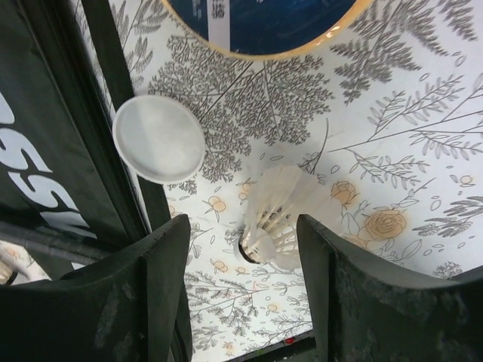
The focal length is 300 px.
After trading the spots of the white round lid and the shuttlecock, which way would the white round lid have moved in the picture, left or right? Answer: right
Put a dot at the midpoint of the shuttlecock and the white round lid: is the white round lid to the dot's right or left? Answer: left
